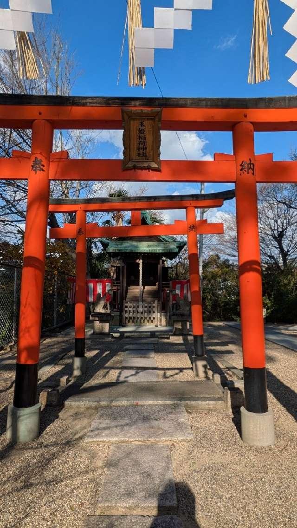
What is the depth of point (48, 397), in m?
4.109
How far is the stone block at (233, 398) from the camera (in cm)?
417.6
